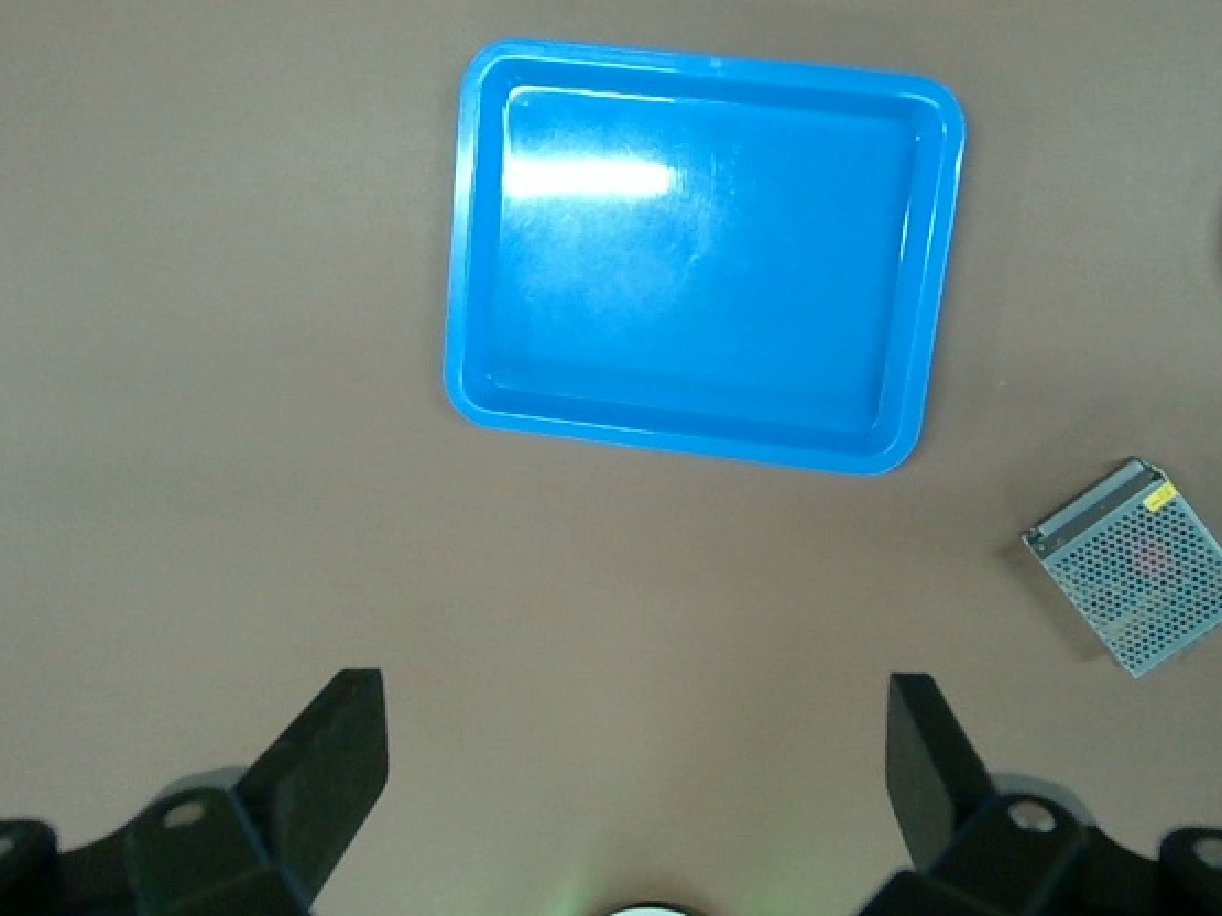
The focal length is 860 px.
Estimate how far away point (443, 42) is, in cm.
59.4
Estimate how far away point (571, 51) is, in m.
0.561
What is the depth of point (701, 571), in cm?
64.4
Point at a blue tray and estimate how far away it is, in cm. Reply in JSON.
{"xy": [699, 243], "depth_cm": 60.1}
